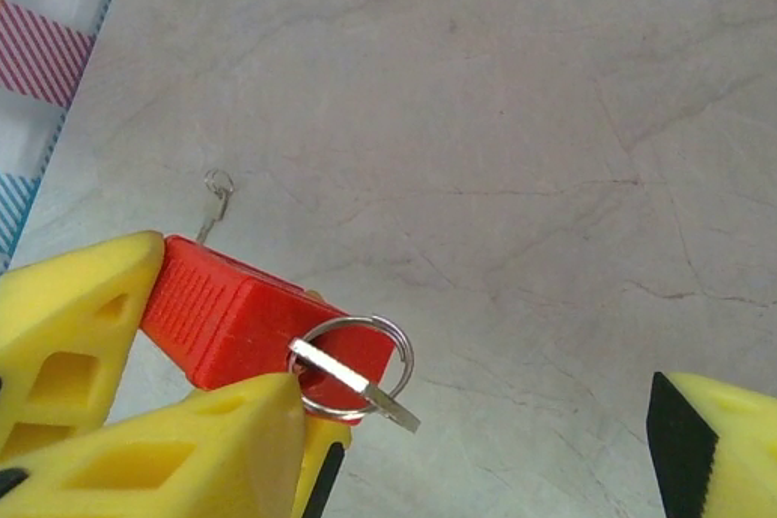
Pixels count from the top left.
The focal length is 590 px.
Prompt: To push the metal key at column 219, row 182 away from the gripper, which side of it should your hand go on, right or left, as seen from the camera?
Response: Right.

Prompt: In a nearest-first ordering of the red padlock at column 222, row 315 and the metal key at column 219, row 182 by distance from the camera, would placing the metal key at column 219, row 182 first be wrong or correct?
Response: Wrong.

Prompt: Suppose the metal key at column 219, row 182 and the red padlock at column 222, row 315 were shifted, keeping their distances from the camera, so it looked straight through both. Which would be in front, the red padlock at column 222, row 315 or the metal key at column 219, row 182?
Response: The red padlock.

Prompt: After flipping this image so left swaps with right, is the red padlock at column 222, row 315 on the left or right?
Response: Right.

